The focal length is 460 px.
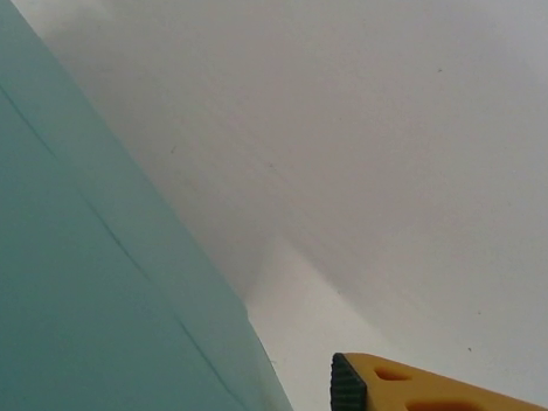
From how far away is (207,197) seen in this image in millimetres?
190

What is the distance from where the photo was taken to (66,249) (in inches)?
7.39

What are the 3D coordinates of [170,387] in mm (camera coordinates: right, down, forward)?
(-44, 78, 192)

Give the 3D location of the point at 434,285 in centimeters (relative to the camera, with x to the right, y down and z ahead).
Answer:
(6.7, 3.4, 19.6)

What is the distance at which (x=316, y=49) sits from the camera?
0.645 ft

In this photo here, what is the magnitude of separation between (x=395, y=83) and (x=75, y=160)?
0.463 feet

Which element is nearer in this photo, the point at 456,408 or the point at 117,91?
the point at 456,408

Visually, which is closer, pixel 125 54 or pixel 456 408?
pixel 456 408

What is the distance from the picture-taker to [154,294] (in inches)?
7.64

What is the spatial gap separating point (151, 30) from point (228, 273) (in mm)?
108

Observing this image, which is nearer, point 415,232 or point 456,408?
point 456,408

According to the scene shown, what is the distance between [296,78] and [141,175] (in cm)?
7.7

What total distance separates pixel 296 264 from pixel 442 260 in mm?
62

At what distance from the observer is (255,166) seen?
0.19m

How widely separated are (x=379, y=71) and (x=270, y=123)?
0.05m

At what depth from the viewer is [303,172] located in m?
0.19

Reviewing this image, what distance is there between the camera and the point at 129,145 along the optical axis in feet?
0.62

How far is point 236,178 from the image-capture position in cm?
19.1

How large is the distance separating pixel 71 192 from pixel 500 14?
0.20 m

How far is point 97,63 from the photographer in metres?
0.19

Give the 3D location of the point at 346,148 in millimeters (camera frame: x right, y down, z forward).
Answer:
(30, -24, 196)
